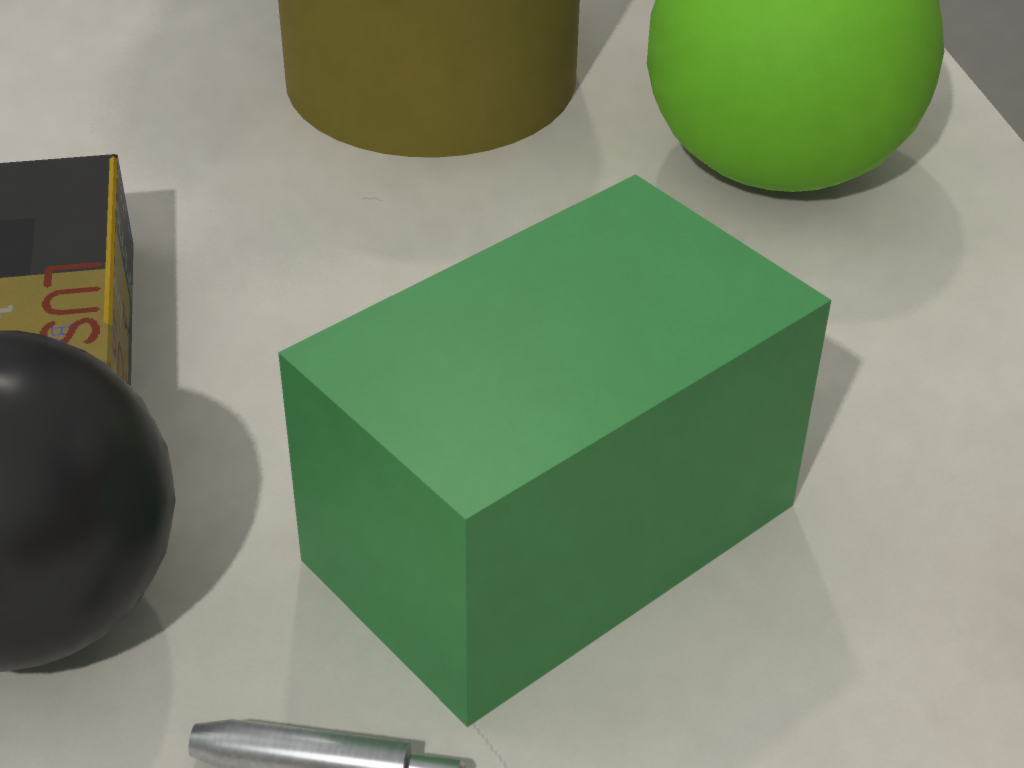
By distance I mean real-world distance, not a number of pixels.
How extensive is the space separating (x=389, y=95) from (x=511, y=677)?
197 mm

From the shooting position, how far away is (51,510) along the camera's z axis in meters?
0.290

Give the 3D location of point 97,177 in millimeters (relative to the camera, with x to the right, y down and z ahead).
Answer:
(-104, -52, 407)

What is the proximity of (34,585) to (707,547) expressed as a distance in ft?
0.460

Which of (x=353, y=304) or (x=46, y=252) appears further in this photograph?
(x=353, y=304)

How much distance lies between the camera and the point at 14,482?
287 mm

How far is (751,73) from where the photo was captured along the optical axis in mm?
411

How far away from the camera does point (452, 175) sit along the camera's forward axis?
462 millimetres

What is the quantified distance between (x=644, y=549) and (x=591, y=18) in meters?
0.252

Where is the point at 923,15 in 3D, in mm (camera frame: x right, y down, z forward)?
(106, -95, 418)

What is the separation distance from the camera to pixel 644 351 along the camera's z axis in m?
0.314

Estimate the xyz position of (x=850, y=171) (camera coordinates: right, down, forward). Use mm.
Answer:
(91, -57, 433)

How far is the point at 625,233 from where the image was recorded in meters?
0.342

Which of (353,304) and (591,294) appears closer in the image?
(591,294)

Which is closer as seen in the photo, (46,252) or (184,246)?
(46,252)

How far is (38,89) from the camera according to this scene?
493mm

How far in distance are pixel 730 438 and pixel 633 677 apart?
5.3 centimetres

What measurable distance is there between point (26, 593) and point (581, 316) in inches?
4.62

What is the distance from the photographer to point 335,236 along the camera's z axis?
17.30 inches

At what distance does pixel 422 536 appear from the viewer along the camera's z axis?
0.974 ft

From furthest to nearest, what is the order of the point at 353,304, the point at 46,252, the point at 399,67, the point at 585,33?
the point at 585,33 → the point at 399,67 → the point at 353,304 → the point at 46,252

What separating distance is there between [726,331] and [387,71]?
0.171m

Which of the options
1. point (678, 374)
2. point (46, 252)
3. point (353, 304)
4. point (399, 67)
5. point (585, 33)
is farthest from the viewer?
point (585, 33)
